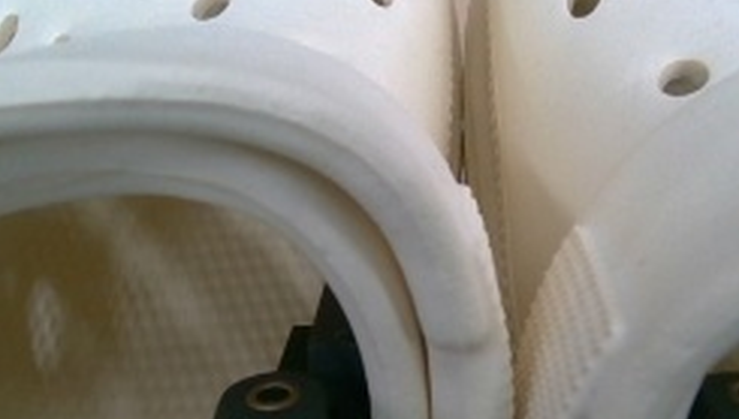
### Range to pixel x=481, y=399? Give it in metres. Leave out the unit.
0.070

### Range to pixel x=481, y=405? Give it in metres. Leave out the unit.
0.070

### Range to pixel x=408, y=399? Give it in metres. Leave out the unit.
0.073

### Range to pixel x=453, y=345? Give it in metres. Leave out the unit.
0.069

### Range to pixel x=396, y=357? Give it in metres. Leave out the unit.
0.072

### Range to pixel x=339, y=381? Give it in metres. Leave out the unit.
0.076

